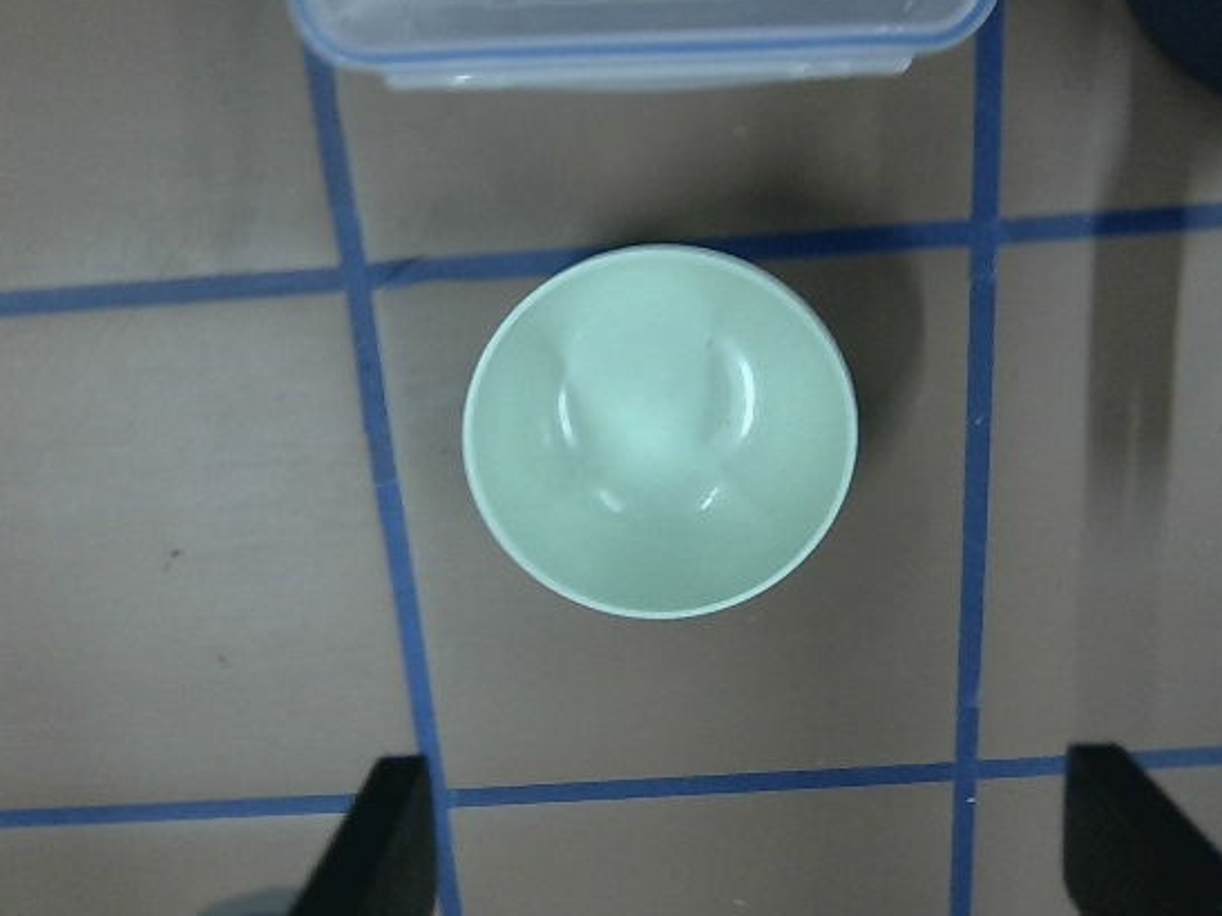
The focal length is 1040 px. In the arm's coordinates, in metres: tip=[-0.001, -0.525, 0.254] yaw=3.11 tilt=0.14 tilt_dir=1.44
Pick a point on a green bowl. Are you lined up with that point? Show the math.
Green bowl: pixel (657, 418)
Spot straight below the gripper: (705, 387)
Gap right in the picture: about -0.020 m
Gap up in the picture: about -0.013 m
Picture right, in the arm's axes = (cos(yaw), sin(yaw)) = (cos(3.11), sin(3.11)) = (-1.000, 0.032)
Picture up, in the arm's axes = (-sin(yaw), cos(yaw)) = (-0.032, -1.000)
Move = gap right * picture right + gap up * picture up = -0.020 * (-1.000, 0.032) + (-0.013) * (-0.032, -1.000) = (0.020, 0.012) m
Goal = tip + move = (-0.001, -0.525) + (0.020, 0.012) = (0.019, -0.513) m
Length of the move = sqrt(0.020^2 + 0.012^2) = 0.023 m
Lined up (within 0.02 m)? 0.023 >= 0.02, so no
